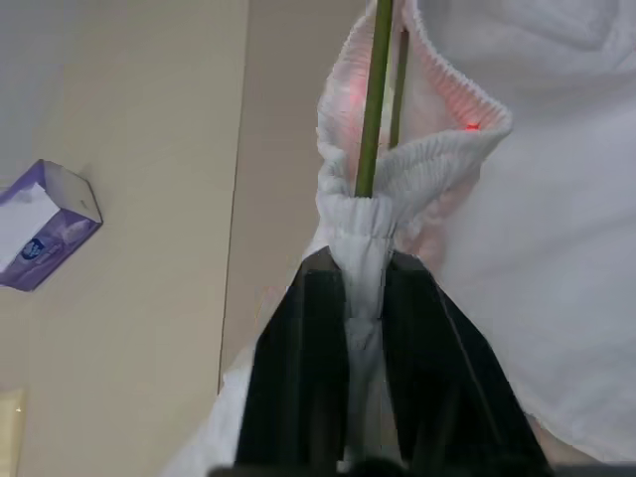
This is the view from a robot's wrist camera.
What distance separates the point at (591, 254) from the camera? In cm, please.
21.5

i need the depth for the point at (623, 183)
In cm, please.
22.1

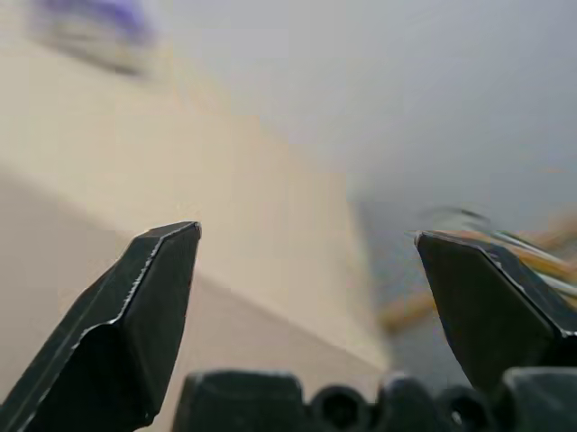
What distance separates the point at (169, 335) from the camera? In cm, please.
7.4

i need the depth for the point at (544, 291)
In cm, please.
6.5

